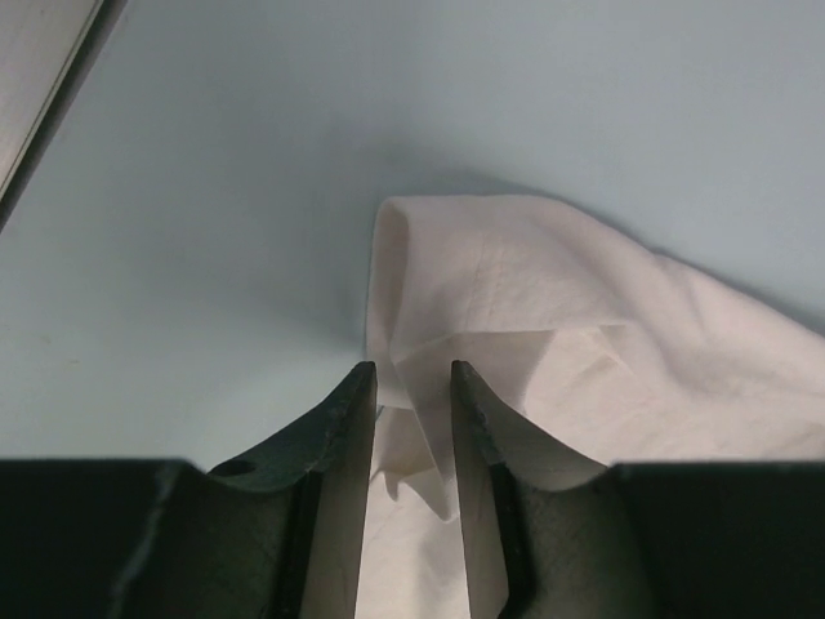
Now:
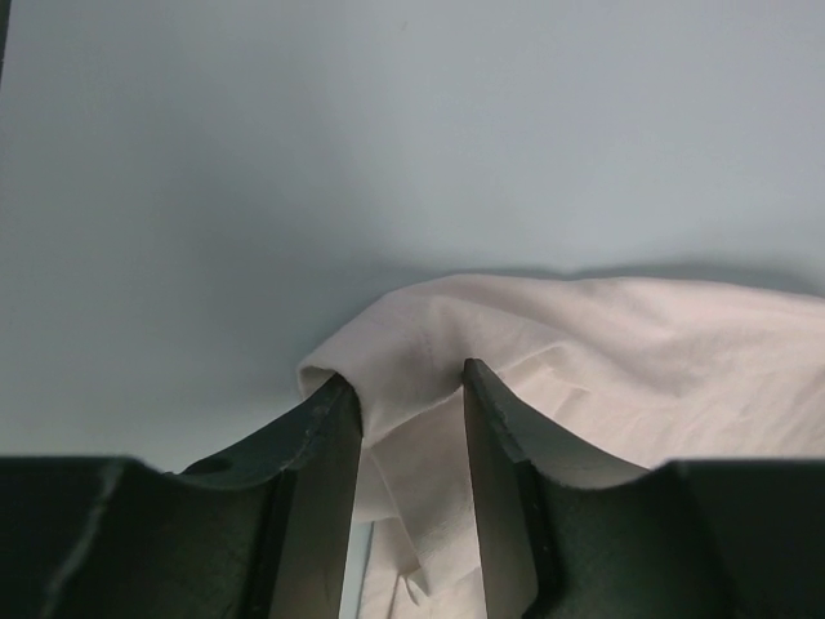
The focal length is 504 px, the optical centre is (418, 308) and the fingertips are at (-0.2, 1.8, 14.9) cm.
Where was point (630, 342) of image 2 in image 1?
[669, 333]
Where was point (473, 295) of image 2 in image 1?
[555, 235]
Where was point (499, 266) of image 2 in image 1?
[590, 205]
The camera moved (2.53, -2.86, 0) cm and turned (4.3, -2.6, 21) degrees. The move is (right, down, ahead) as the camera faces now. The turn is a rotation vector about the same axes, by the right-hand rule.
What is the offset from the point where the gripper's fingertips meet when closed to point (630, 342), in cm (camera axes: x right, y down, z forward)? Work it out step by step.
Match in image 1: (669, 333)
Lens distortion: small
With the camera's turn undone = (669, 333) rotated by (-4.3, 2.6, -21) degrees = (697, 273)
Parallax in y = 273 - 342 = -69 px
Pixels from centre = 273 - 308 = -35 px
Depth = (focal length * move down - pixels from centre * move ahead) / parallax = (504 * (-2.86) - (-35) * 0) / (-69) = (-1441.44 - 0) / (-69) = -1441.44 / (-69) = 20.9 cm
Right of the camera = (x - centre x) * depth / focal length = (630 - 418) * 20.9 / 504 = 8.8 cm
Down from the camera = (y - centre y) * depth / focal length = (342 - 308) * 20.9 / 504 = 1.4 cm
From the fingertips = (right, down, depth) - fingertips = (8.8, 1.4, 20.9) - (-0.2, 1.8, 14.9) = (9.0, -0.4, 6.0) cm
Between the fingers? no
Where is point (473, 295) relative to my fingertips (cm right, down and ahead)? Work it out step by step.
Match in image 1: (555, 235)
Lens distortion: small
With the camera's turn undone = (555, 235) rotated by (-4.3, 2.6, -21) degrees = (549, 224)
Parallax in x = 549 - 473 = 76 px
Pixels from centre = 549 - 418 = 131 px
Depth = (focal length * move right - pixels from centre * move ahead) / parallax = (504 * 2.53 - 131 * 0) / 76 = (1275.12 - 0) / 76 = 1275.12 / 76 = 16.8 cm
Right of the camera = (x - centre x) * depth / focal length = (473 - 418) * 16.8 / 504 = 1.8 cm
Down from the camera = (y - centre y) * depth / focal length = (295 - 308) * 16.8 / 504 = -0.4 cm
From the fingertips = (right, down, depth) - fingertips = (1.8, -0.4, 16.8) - (-0.2, 1.8, 14.9) = (2.0, -2.2, 1.9) cm
Between the fingers? no
